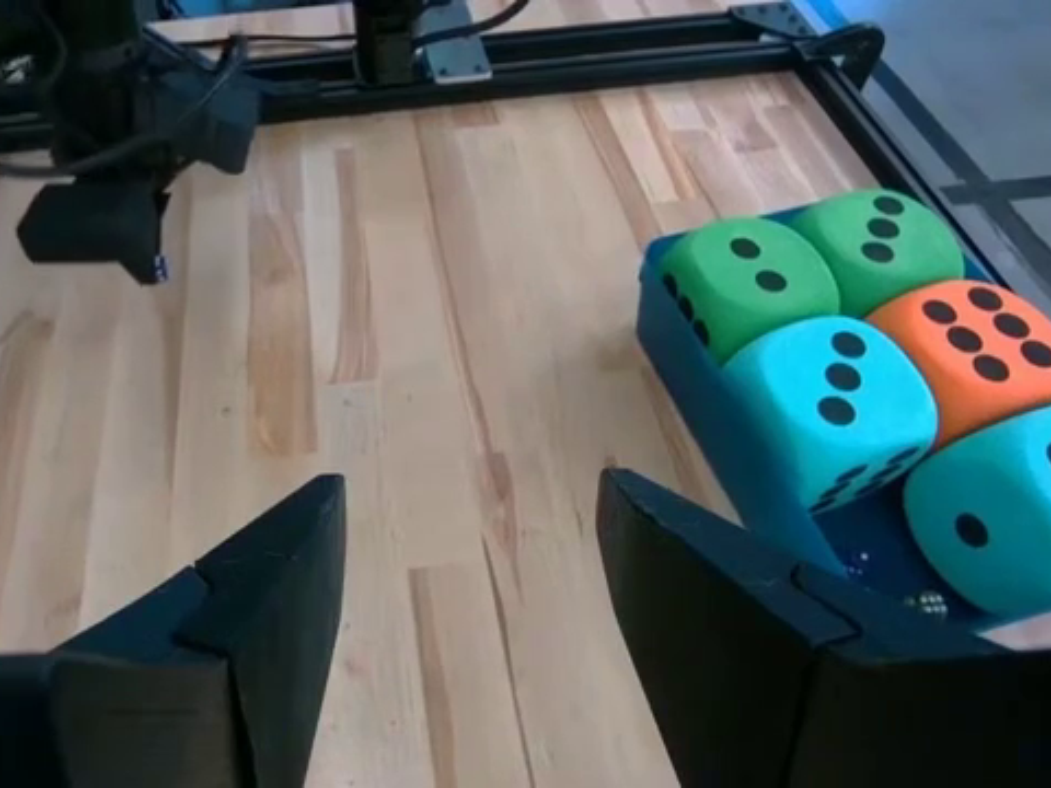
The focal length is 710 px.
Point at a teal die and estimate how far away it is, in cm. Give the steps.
Pixel: (828, 384)
Edges: (794, 325), (886, 482)
Span in the image = sqrt((886 - 794)**2 + (482 - 325)**2) = 182 px
Actual span ~ 9.1 cm
Distance from the camera = focal length * actual span / span in the image = 710 * 9.1 / 182 = 35.5 cm
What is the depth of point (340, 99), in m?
0.612
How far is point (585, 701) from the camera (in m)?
0.349
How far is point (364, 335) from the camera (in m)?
0.482
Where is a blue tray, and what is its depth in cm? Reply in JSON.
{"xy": [852, 539], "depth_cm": 38.1}
